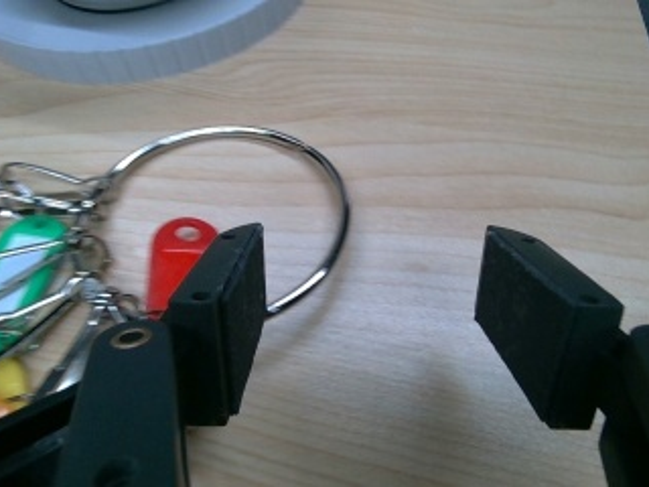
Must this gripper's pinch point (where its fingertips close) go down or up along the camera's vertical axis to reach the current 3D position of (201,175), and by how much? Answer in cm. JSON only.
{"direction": "up", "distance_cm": 3.1}

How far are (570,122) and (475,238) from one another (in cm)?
6.9

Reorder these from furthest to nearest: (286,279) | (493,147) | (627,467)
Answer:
(493,147)
(286,279)
(627,467)

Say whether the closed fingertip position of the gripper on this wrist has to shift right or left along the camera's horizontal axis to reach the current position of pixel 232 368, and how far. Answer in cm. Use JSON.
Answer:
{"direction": "left", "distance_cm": 2.7}

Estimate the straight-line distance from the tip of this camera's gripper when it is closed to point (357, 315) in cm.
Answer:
2.3

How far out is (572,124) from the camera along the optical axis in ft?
0.544

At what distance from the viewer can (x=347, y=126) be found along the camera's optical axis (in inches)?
6.65

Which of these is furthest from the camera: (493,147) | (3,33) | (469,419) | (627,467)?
(3,33)

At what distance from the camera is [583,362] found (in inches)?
2.67

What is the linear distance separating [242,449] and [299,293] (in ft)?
0.145

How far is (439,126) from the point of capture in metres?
0.167

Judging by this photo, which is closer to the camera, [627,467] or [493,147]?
[627,467]

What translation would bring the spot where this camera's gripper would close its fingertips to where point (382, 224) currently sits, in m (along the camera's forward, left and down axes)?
(0.033, -0.007, -0.013)

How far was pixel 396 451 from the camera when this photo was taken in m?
0.110

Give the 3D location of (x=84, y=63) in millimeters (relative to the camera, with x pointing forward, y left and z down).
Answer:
(181, 98, -73)

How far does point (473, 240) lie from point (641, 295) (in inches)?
2.02

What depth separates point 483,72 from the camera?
18.3 cm

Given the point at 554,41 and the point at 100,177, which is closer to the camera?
the point at 100,177

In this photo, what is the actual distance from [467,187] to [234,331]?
10.7cm

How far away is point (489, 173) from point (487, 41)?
3.04 inches

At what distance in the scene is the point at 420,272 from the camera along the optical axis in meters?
0.135

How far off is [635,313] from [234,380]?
0.119 metres

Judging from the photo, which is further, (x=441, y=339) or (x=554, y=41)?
(x=554, y=41)

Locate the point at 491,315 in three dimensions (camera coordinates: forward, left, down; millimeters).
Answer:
(90, -35, 15)

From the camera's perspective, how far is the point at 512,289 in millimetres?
83

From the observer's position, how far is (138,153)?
0.535 ft

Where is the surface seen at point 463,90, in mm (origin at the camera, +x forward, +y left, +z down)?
(178, -57, -62)
